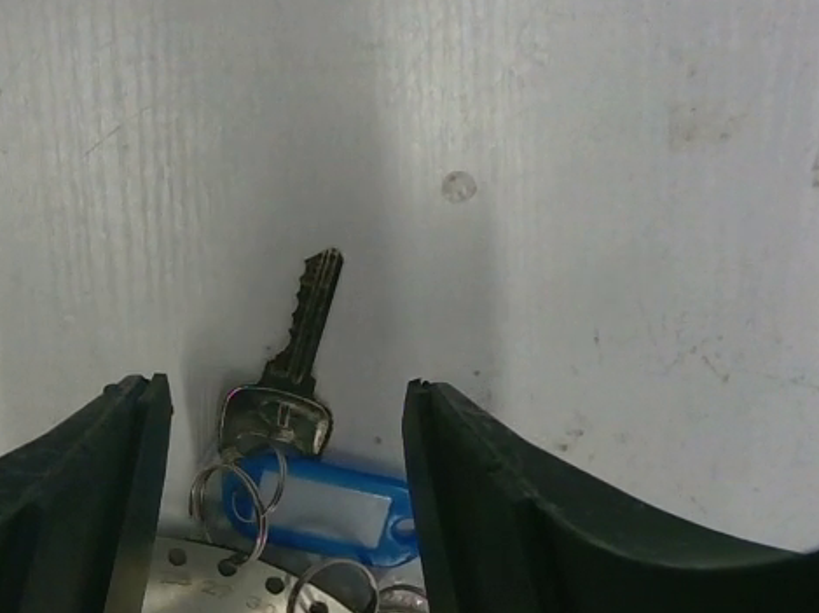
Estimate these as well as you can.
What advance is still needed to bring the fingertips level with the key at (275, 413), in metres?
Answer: 0.007
